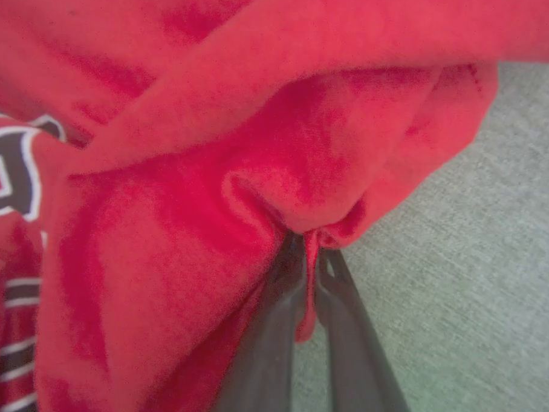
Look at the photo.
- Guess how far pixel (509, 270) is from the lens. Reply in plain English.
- The depth is 3.4 in.
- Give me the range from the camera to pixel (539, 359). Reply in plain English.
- It's 3.3 in away.
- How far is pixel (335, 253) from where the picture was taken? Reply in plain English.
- Approximately 3.4 in.
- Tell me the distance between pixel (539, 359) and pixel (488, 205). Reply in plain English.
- Roughly 2.0 in.
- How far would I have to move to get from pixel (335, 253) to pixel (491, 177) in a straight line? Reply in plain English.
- 2.2 in
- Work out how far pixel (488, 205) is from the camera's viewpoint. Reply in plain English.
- Looks like 3.5 in.
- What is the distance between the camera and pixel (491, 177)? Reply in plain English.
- Roughly 3.5 in.
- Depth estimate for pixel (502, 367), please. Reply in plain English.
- Roughly 3.4 in.
